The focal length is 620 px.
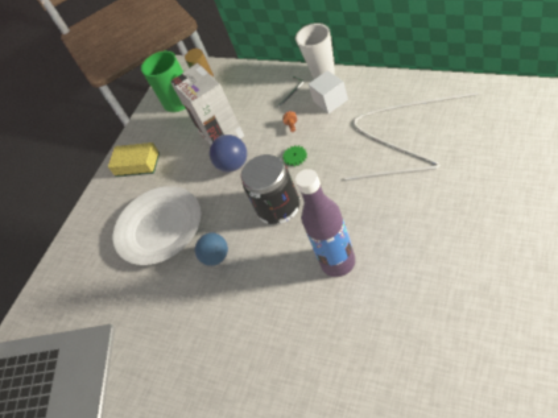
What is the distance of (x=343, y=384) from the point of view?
2.978 feet

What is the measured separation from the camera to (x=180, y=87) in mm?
1153

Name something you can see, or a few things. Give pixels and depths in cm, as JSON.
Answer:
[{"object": "ball", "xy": [228, 153], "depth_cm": 114.4}, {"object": "box", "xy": [206, 104], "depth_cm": 114.1}]

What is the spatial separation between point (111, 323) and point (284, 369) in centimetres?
32.3

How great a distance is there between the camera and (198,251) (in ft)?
3.45

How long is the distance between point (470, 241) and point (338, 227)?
0.23 metres

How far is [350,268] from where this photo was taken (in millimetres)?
1002

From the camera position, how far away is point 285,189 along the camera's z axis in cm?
103.8

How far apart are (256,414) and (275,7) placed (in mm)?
1044

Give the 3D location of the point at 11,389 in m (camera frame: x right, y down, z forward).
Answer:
(-0.430, 0.290, 1.040)

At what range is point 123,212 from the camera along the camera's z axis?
1189 mm

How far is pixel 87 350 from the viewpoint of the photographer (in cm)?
104.4

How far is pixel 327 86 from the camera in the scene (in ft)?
3.91

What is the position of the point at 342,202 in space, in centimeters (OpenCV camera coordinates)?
(11.3, -1.2, 109.0)
